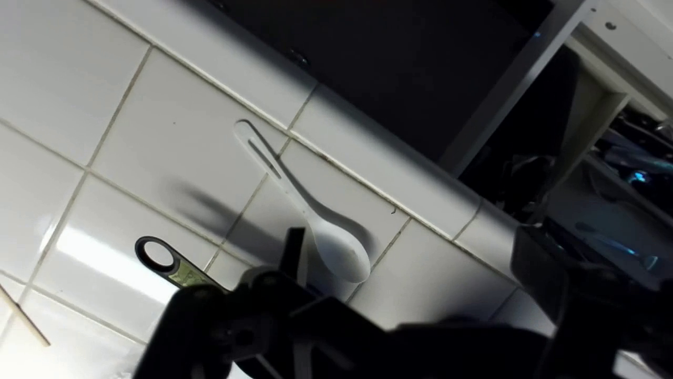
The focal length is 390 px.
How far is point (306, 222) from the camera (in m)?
0.300
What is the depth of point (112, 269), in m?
0.308
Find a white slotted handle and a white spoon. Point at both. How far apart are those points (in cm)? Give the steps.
White slotted handle: pixel (246, 135), depth: about 28.1 cm
White spoon: pixel (342, 251), depth: about 30.7 cm
Offset across the image: about 11.4 cm
Depth offset = 30.7 - 28.1 = 2.6 cm
Total distance = sqrt(offset across the image^2 + depth offset^2) = sqrt(11.4^2 + 2.6^2) = 11.7 cm
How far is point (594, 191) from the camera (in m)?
0.466
